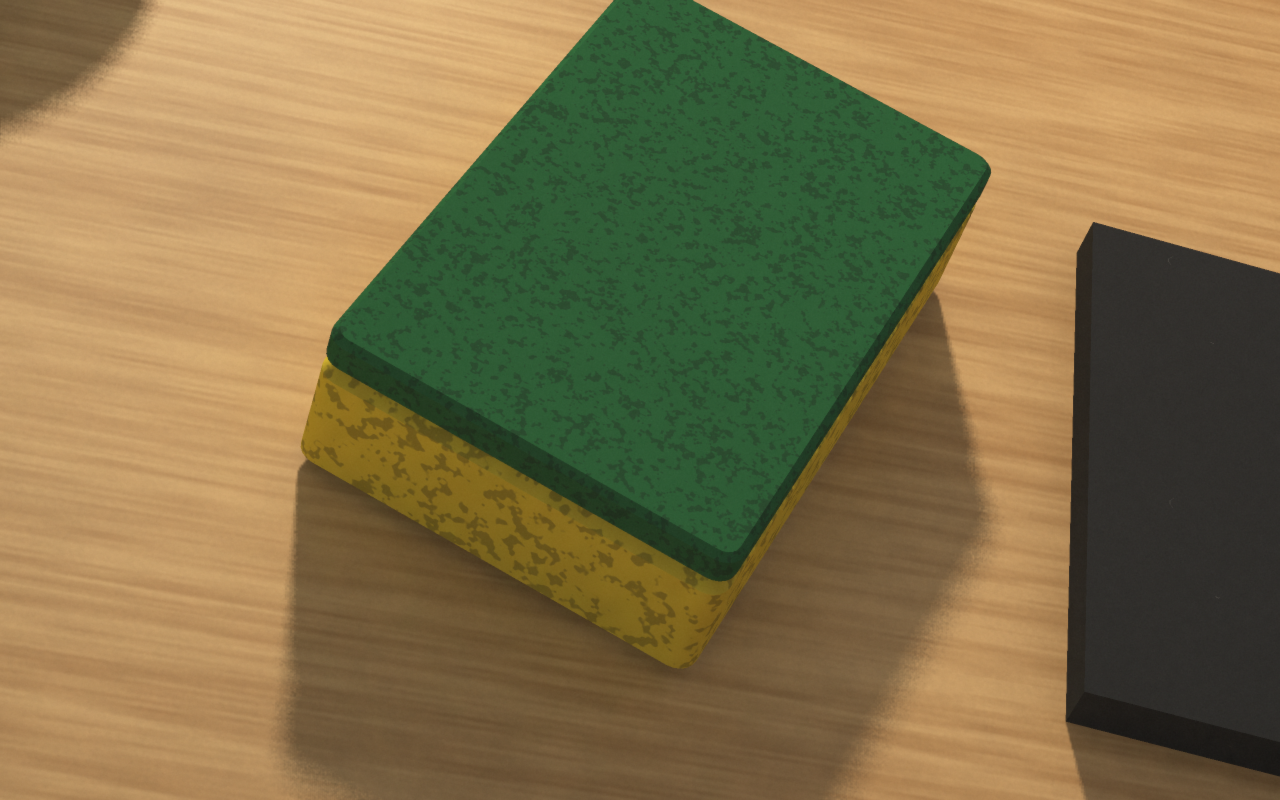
Looking through the camera, the sponge at pixel (644, 319) is about 0.417 m away.
The scene depth at the spot at pixel (702, 91) is 0.450 m.
The distance from the camera to the spot at pixel (815, 414) is 0.413 m.
Comparing the spot at pixel (1206, 94) and the spot at pixel (665, 415), the smaller distance from the camera belongs to the spot at pixel (665, 415).
Measured from the camera, the spot at pixel (1119, 353) is 0.465 m away.
The camera sees the spot at pixel (1140, 315) at a depth of 0.472 m.
